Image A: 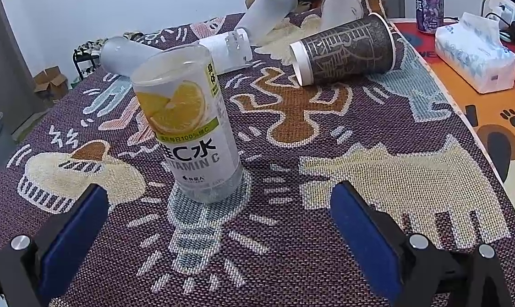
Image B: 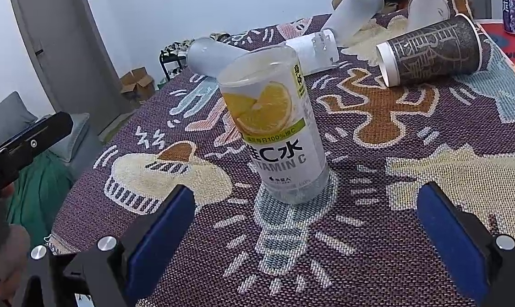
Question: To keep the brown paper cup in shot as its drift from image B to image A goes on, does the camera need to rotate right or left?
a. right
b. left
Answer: b

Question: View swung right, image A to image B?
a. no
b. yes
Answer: a

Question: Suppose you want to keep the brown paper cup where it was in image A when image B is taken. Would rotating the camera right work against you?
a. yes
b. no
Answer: b

